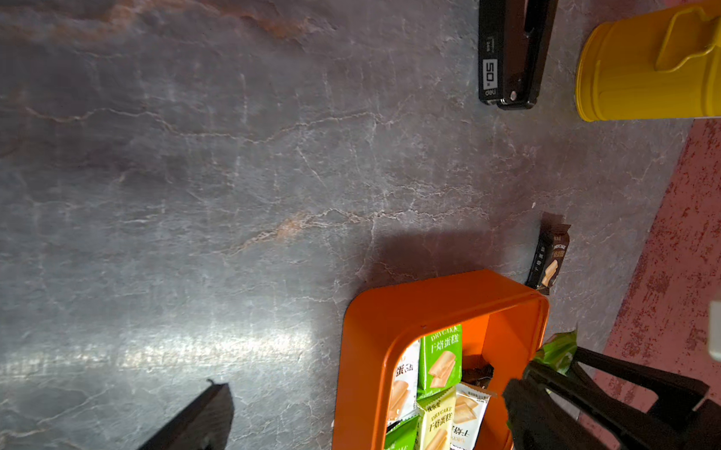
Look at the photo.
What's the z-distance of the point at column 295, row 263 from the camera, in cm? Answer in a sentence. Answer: In this image, the depth of the point at column 295, row 263 is roughly 18.5cm.
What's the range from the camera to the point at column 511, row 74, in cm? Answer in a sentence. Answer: The camera is separated from the point at column 511, row 74 by 21.0cm.
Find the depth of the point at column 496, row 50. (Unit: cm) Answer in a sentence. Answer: The z-distance from the camera to the point at column 496, row 50 is 20.8cm.
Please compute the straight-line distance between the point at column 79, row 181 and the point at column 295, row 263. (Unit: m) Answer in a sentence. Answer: In the real scene, the point at column 79, row 181 and the point at column 295, row 263 are separated by 0.105m, point to point.
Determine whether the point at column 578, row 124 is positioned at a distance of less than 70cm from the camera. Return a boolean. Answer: true
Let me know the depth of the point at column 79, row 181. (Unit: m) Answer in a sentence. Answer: In this image, the depth of the point at column 79, row 181 is roughly 0.127m.
